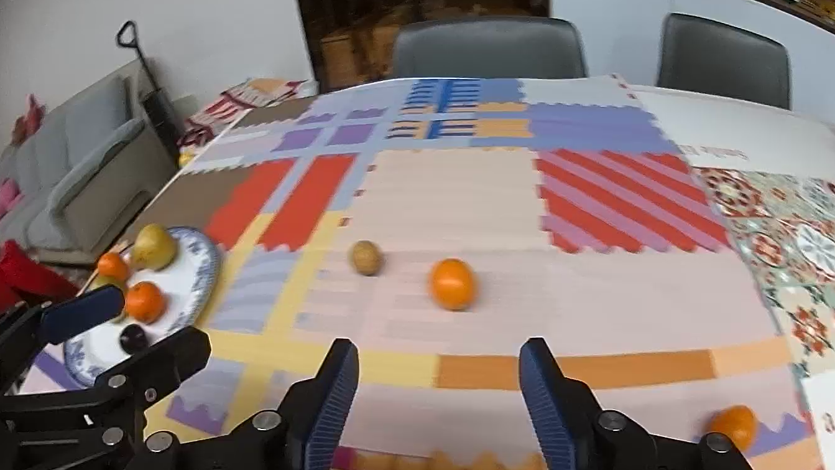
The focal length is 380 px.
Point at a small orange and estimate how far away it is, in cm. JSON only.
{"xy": [451, 280], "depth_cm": 26.0}
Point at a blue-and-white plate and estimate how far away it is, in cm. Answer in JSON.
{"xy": [185, 282], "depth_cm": 31.3}
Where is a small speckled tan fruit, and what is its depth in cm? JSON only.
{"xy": [365, 254], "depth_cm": 29.6}
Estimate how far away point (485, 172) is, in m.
0.403
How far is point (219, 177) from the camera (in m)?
0.481
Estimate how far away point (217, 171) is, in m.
0.496
